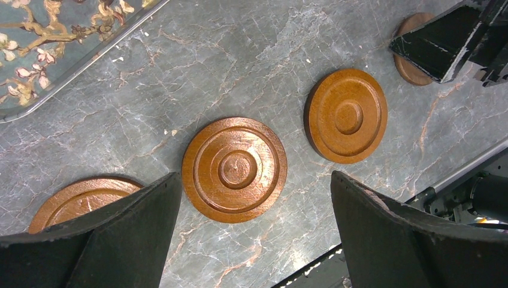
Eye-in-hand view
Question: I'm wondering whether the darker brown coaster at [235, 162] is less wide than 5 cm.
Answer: no

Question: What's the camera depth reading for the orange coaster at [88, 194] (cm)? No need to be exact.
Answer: around 22 cm

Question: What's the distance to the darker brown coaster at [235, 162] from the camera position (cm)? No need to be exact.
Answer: around 27 cm

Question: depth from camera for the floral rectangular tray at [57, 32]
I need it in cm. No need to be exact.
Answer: around 21 cm

